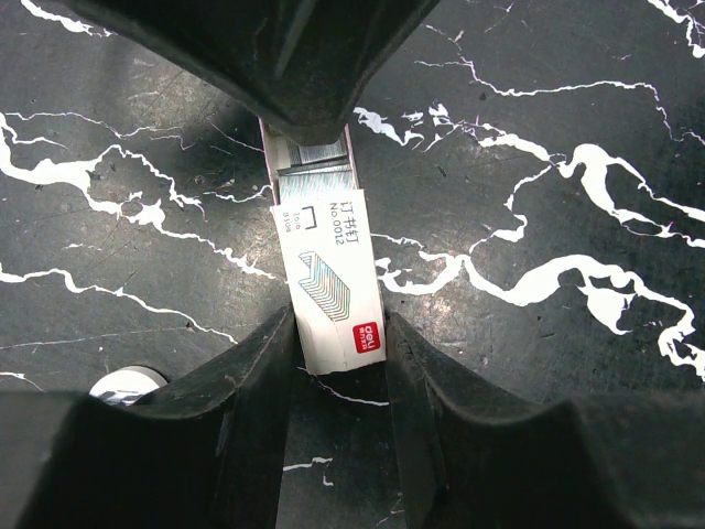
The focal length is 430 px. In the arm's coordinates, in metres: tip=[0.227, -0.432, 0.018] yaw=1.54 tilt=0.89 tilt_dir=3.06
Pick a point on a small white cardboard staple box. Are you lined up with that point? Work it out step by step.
Small white cardboard staple box: at (324, 228)
Where the gripper would land, going straight down: (339, 322)
Offset right in the picture ≈ -0.005 m
Offset up in the picture ≈ 0.030 m
Picture right, in the arm's axes = (cos(yaw), sin(yaw)) = (cos(1.54), sin(1.54)) = (0.031, 1.000)
Picture up, in the arm's axes = (-sin(yaw), cos(yaw)) = (-1.000, 0.031)
Move = offset right · picture right + offset up · picture up = -0.005 · (0.031, 1.000) + 0.030 · (-1.000, 0.031) = (-0.030, -0.004) m
Target = tip + move = (0.227, -0.432) + (-0.030, -0.004) = (0.197, -0.436) m
Distance to move = √((-0.030)² + (-0.004)²) = 0.030 m
Lined up (within 0.02 m)? 0.030 ≥ 0.02, so no
